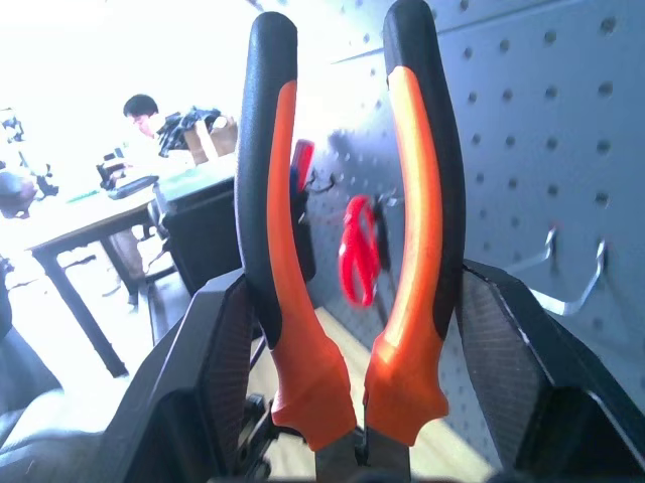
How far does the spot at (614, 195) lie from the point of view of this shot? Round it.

Estimated at 21 cm.

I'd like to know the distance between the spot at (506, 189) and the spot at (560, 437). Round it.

Approximately 24 cm.

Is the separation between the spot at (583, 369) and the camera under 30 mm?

No.

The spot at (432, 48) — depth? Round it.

10 cm from the camera.

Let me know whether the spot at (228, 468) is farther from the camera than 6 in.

No.

